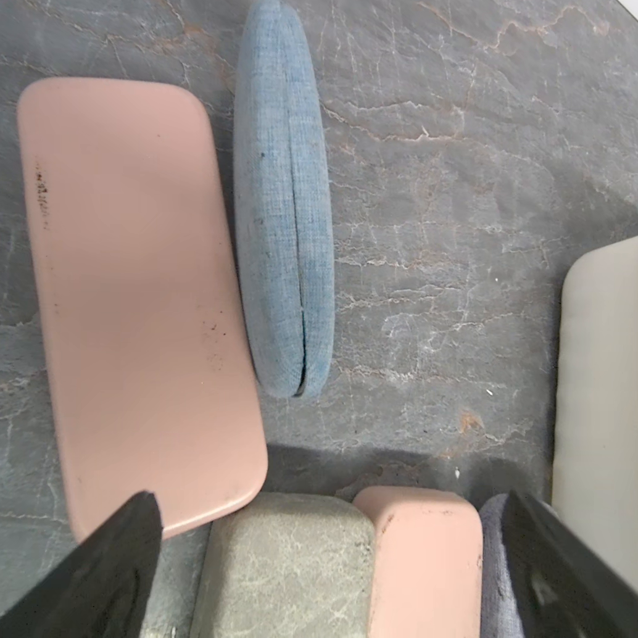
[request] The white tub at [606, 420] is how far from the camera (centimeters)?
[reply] 24.2 centimeters
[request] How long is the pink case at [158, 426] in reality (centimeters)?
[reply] 16.2 centimeters
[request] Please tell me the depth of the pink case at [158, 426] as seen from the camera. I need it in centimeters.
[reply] 15.1 centimeters
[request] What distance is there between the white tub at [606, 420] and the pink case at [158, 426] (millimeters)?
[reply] 243 millimeters
